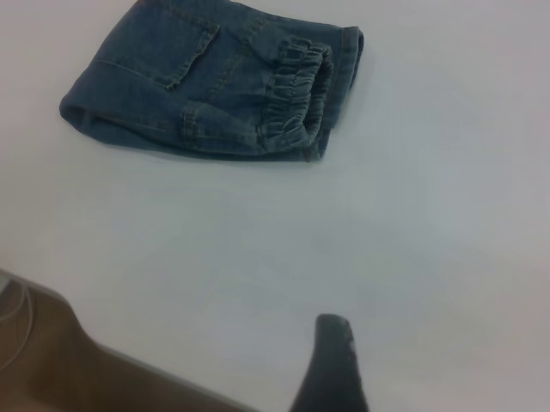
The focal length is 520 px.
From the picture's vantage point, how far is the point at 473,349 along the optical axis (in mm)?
410

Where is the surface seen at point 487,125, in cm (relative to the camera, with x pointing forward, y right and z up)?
(53.5, 22.0, 8.6)

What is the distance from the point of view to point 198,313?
42.4 cm

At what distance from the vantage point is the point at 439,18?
60.8 centimetres

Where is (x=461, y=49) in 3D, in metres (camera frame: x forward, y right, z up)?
(0.595, 0.216, 0.182)

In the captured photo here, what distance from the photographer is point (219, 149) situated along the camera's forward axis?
0.463 meters

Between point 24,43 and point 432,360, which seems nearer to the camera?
point 432,360

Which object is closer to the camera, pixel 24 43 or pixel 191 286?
pixel 191 286

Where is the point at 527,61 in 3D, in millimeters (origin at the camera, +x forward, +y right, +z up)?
(584, 284, 166)

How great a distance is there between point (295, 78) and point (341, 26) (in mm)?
166

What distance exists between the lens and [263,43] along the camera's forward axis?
1.658 feet

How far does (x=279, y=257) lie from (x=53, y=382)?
0.656ft

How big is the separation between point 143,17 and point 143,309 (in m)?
0.308

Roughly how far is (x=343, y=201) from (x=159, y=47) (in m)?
0.241

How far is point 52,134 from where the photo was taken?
51.8cm

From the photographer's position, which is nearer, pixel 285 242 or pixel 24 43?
pixel 285 242

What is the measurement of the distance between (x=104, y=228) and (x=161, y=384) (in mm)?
150

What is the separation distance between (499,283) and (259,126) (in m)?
0.243

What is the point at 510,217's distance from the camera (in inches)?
18.79

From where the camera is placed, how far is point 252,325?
1.374 ft

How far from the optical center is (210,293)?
0.433m
